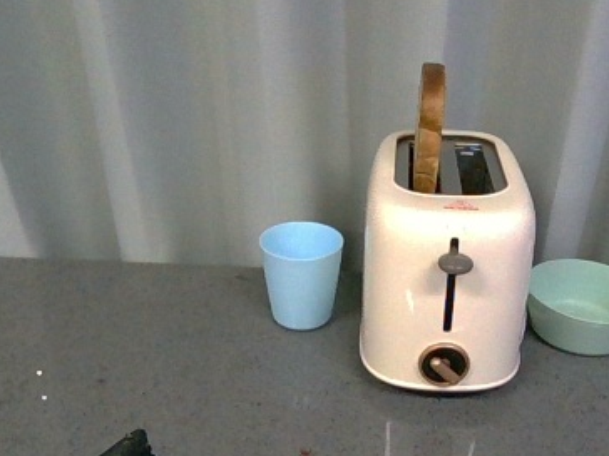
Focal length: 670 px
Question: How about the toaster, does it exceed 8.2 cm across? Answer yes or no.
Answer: yes

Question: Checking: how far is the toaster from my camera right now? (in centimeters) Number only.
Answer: 47.0

